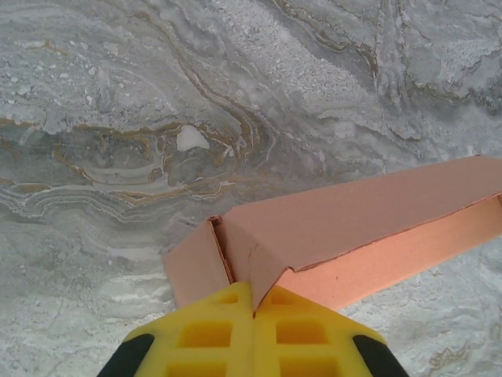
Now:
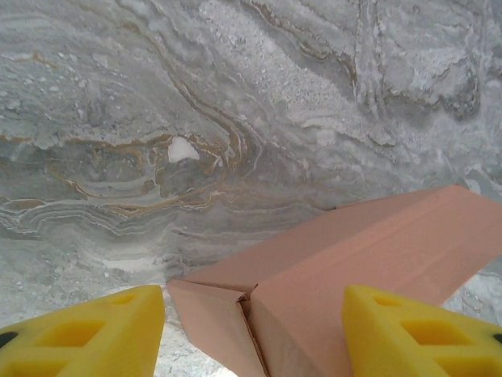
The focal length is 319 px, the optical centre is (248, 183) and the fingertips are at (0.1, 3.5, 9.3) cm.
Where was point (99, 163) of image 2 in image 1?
[106, 149]
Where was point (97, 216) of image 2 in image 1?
[102, 202]
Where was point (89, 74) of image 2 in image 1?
[99, 62]
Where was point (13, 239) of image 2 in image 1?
[18, 222]
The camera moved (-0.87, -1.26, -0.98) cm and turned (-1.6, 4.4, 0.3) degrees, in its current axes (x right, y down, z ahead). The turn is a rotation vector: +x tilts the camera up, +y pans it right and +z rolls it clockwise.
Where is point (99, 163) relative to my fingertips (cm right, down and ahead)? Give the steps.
Match in image 1: (106, 149)
Lens distortion: small
With the camera's turn undone = (106, 149) rotated by (1.6, -4.4, -0.3) degrees = (75, 139)
Parallax in x = 75 - 99 = -24 px
Pixels from centre = 75 - 248 = -173 px
Depth = (focal length * move right - pixels from centre * move ahead) / parallax = (319 * (-0.87) - (-173) * (-0.98)) / (-24) = (-277.53 - 169.54) / (-24) = -447.07 / (-24) = 18.6 cm
Right of the camera = (x - centre x) * depth / focal length = (99 - 248) * 18.6 / 319 = -8.7 cm
Down from the camera = (y - centre y) * depth / focal length = (163 - 183) * 18.6 / 319 = -1.2 cm
From the fingertips = (right, down, depth) - fingertips = (-8.7, -1.2, 18.6) - (0.1, 3.5, 9.3) = (-8.8, -4.7, 9.3) cm
Would closing now pinch that exact spot? no
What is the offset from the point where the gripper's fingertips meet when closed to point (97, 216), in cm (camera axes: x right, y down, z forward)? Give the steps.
Match in image 1: (102, 202)
Lens distortion: small
With the camera's turn undone = (102, 202) rotated by (1.6, -4.4, -0.3) degrees = (72, 195)
Parallax in x = 72 - 97 = -25 px
Pixels from centre = 72 - 248 = -176 px
Depth = (focal length * move right - pixels from centre * move ahead) / parallax = (319 * (-0.87) - (-176) * (-0.98)) / (-25) = (-277.53 - 172.48) / (-25) = -450.01 / (-25) = 18.0 cm
Right of the camera = (x - centre x) * depth / focal length = (97 - 248) * 18.0 / 319 = -8.5 cm
Down from the camera = (y - centre y) * depth / focal length = (216 - 183) * 18.0 / 319 = 1.9 cm
From the fingertips = (right, down, depth) - fingertips = (-8.5, 1.9, 18.0) - (0.1, 3.5, 9.3) = (-8.6, -1.6, 8.7) cm
Would closing now pinch that exact spot? no
